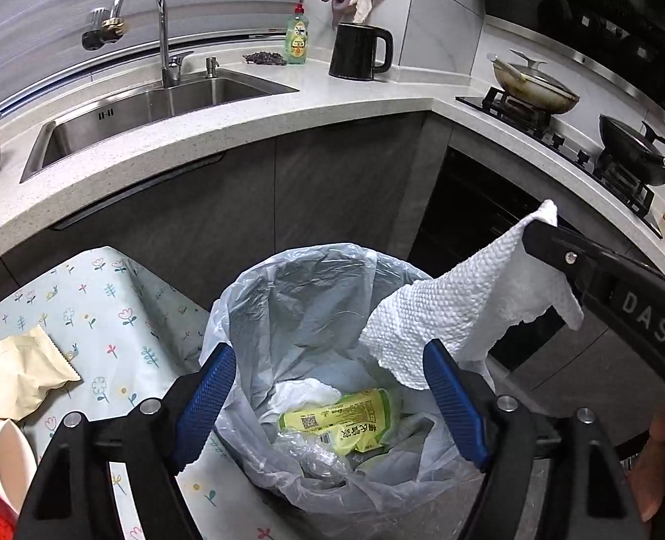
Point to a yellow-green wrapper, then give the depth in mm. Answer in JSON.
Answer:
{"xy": [342, 421], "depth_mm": 369}

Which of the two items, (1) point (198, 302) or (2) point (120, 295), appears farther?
(1) point (198, 302)

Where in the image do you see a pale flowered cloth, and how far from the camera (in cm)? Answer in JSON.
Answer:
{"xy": [130, 307], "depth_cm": 24.2}

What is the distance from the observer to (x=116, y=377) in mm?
192

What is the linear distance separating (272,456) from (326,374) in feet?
0.900

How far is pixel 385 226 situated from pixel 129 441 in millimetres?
1020

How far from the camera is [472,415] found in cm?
7.4

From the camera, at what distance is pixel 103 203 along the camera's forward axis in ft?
1.043

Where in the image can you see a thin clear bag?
[296, 297]

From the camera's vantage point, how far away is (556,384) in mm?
803

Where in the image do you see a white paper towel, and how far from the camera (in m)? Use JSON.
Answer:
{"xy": [462, 302], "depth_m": 0.166}

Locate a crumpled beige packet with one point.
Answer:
(18,376)

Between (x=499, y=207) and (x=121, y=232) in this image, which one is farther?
(x=499, y=207)

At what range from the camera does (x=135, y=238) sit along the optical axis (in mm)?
402

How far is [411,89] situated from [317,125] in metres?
0.418

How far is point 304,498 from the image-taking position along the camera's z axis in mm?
157

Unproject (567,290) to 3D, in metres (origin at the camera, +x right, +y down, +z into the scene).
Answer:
(0.123, 0.011, 0.122)

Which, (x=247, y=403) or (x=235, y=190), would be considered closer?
(x=247, y=403)

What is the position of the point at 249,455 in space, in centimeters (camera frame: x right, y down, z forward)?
(-5.6, 12.8, 17.4)

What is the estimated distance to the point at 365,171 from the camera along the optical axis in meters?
0.734

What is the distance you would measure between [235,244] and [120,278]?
0.325 meters

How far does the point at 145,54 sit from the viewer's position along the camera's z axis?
609 millimetres
